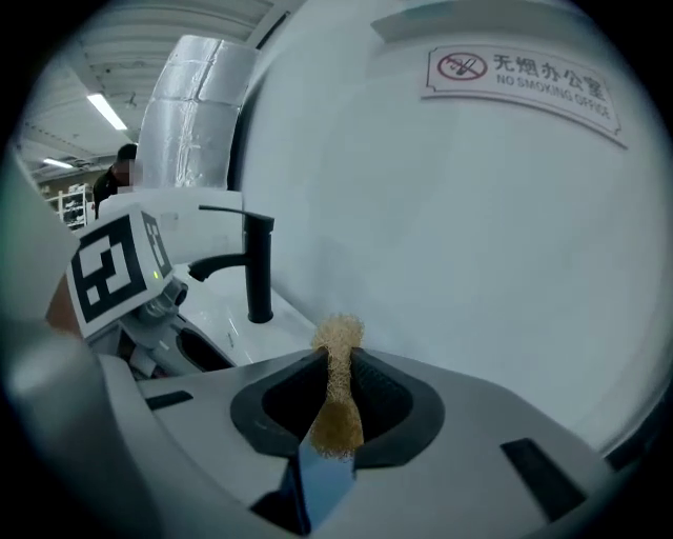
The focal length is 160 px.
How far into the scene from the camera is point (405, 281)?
18.2 cm

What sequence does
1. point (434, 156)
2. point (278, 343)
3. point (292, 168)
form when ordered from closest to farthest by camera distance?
point (434, 156), point (278, 343), point (292, 168)

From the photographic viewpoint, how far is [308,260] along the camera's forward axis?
0.960 feet

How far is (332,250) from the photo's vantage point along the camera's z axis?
25.3cm

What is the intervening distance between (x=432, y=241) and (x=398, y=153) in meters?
0.118

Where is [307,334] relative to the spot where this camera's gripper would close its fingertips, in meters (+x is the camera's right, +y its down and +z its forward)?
(-0.044, 0.054, 0.143)

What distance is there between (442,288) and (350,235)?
0.139 meters

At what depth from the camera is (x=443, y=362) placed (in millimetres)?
154

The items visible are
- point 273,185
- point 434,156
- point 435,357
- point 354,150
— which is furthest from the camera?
point 273,185

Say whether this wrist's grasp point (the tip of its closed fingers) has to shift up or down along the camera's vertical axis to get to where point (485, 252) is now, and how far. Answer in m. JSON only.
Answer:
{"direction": "up", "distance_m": 0.070}

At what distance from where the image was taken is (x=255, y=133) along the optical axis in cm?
42.7

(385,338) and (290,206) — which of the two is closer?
(385,338)

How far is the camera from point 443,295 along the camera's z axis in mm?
153

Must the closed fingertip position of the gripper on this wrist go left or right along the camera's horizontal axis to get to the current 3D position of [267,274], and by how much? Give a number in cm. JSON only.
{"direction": "left", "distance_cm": 10.5}

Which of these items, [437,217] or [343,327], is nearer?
[343,327]

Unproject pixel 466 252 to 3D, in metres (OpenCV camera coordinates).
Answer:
(0.129, -0.017, 0.134)

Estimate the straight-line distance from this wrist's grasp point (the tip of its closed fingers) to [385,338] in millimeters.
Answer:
130

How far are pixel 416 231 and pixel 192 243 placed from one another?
0.652m

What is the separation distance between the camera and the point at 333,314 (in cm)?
26.7

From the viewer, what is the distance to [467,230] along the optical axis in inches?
5.15

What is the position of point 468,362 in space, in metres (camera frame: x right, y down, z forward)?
(0.147, 0.105, 0.134)

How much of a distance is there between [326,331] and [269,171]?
44.1cm

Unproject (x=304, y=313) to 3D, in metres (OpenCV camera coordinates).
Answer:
(-0.070, 0.091, 0.318)

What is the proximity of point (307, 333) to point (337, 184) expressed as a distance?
0.245 meters

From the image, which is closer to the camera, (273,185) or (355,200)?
(355,200)

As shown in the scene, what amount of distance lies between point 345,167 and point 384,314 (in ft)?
0.729

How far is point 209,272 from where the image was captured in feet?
0.552
